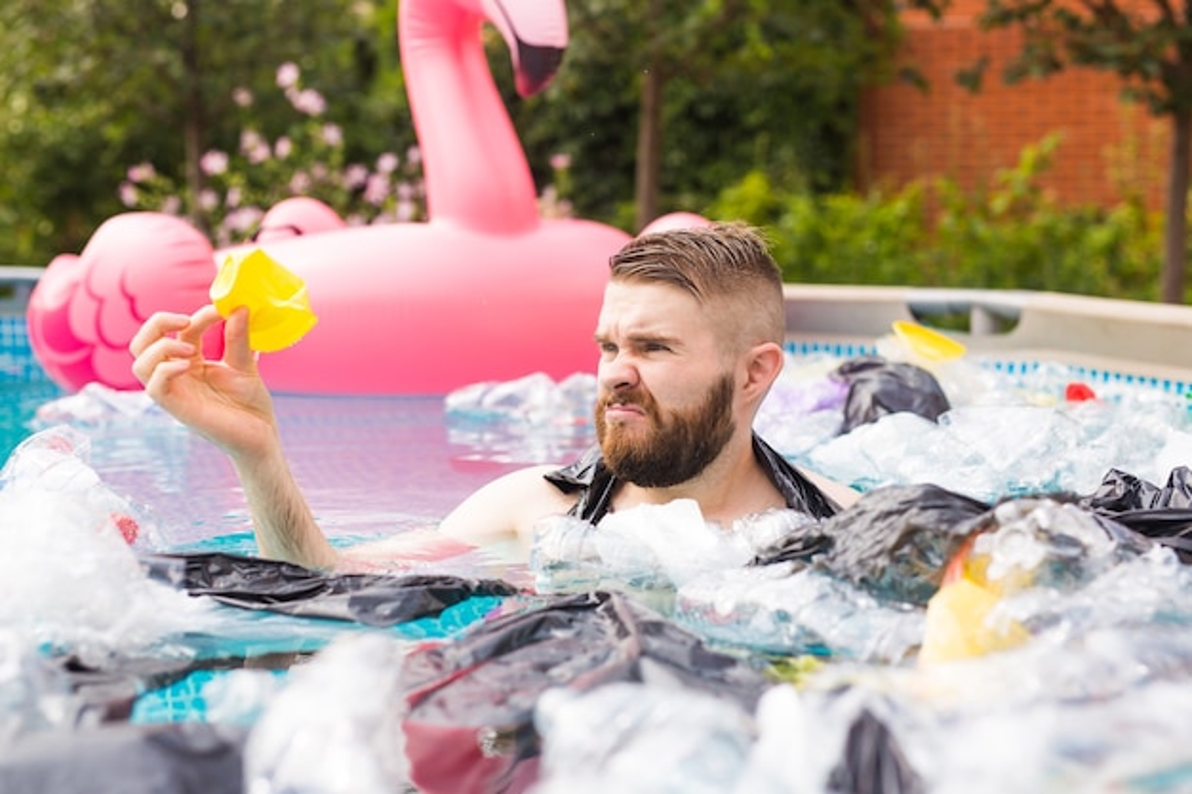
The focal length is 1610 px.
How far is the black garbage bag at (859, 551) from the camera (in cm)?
205.3
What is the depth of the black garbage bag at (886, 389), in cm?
458.2
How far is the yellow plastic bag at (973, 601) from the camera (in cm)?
190.8
